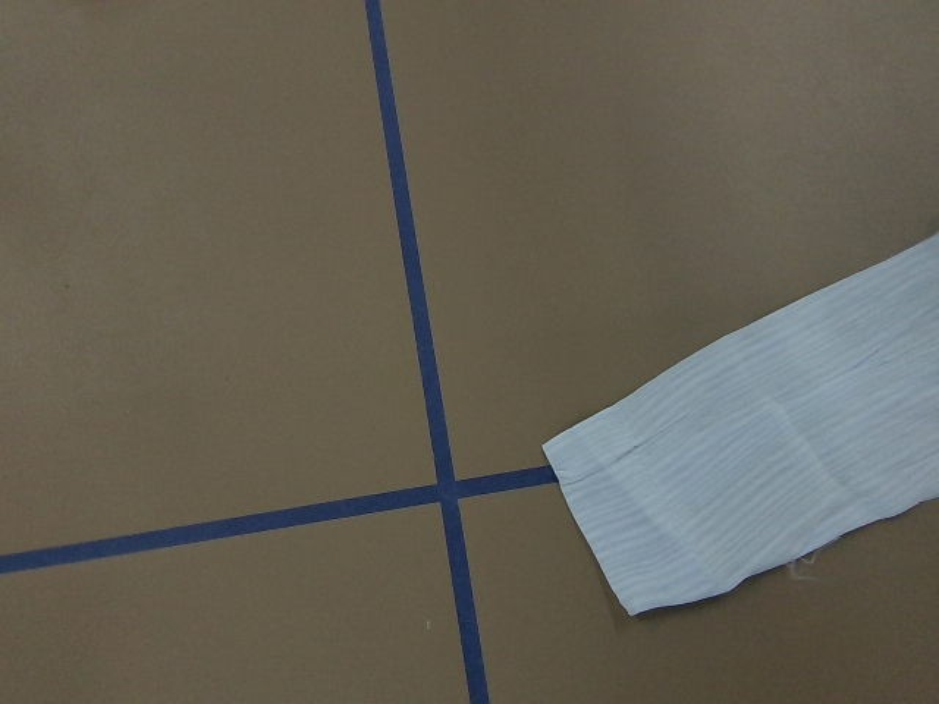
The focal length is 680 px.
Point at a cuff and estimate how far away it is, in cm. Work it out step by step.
Location: (718, 506)
Edges: (734, 332), (833, 540)
Apparent size = √((833 - 734)² + (540 - 332)²) = 230 px
Actual size ≈ 12.3 cm
Distance from the camera = focal length · actual size / apparent size = 680 · 12.3 / 230 = 36.4 cm
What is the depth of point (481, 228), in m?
0.414
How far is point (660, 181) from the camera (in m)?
0.418
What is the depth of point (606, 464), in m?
0.376
